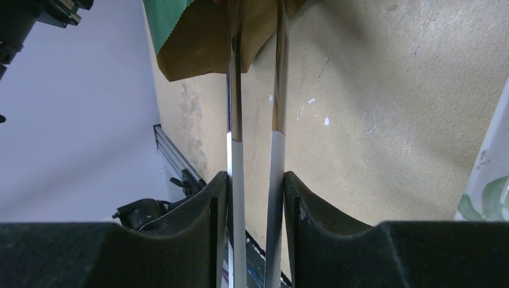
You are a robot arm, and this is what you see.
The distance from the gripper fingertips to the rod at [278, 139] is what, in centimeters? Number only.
2.7
